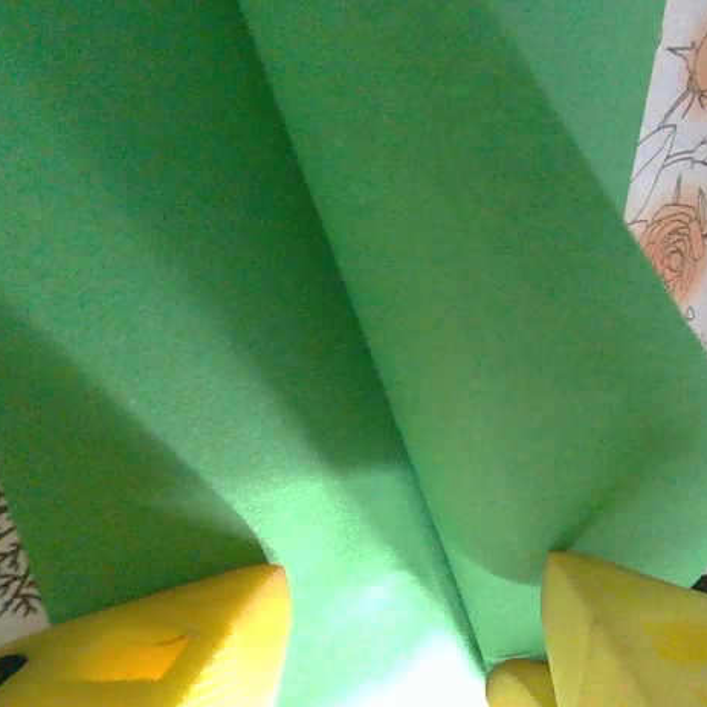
### How much should the hand move in the plane perpendicular to the gripper's axis to point right at the green paper at <567, 419> in m? Number only. Count right and up as positive.
(+0.020, +0.031)

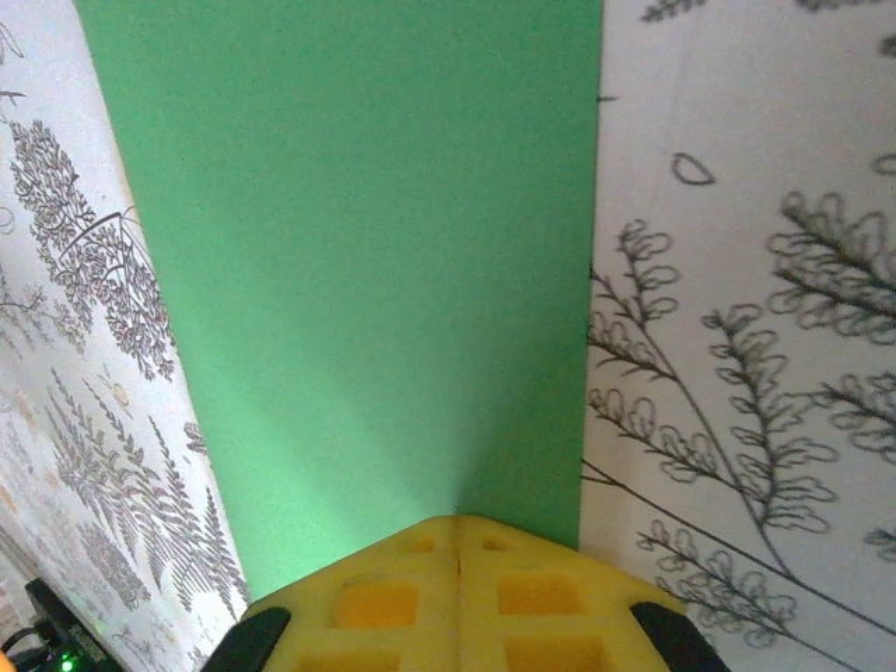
### How much should the hand move in the plane perpendicular to the gripper's axis to point right at the green paper at <361, 175> in m? Number only. Use signs: + is right and up.
(-0.014, +0.060)

